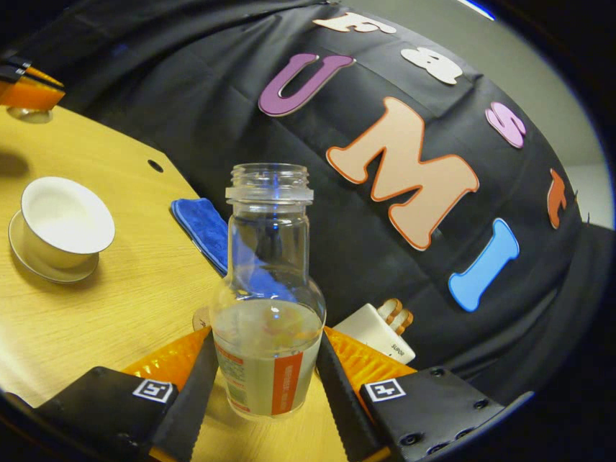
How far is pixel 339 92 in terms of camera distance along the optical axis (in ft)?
1.812

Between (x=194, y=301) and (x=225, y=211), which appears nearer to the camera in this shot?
(x=194, y=301)

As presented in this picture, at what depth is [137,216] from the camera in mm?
320

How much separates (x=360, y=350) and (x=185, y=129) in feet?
2.624

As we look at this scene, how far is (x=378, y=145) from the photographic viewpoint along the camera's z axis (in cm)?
53.9

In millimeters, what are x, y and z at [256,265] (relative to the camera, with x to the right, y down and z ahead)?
(-23, 17, 100)

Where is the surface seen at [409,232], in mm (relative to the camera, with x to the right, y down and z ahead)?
(252, 3, 531)

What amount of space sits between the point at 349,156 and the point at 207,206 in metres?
0.394

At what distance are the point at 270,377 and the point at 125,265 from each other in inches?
9.65

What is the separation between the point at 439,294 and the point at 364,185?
0.375 meters

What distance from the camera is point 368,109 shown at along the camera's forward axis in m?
0.545

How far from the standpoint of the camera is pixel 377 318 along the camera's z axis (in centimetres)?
36.8

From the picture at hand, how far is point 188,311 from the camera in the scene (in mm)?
252

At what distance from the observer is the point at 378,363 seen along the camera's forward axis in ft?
0.318

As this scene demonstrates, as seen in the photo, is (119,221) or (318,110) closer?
(119,221)

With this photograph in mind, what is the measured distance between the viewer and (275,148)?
1.888 feet

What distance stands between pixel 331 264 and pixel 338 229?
0.315 feet

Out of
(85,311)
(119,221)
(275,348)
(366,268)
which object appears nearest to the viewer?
(275,348)

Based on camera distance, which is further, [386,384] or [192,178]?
[192,178]

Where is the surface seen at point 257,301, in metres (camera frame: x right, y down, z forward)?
(-0.022, 0.036, 0.098)

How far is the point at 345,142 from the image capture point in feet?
1.804

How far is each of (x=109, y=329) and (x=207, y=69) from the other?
3.105ft

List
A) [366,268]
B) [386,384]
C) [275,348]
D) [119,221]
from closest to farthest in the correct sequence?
1. [386,384]
2. [275,348]
3. [119,221]
4. [366,268]
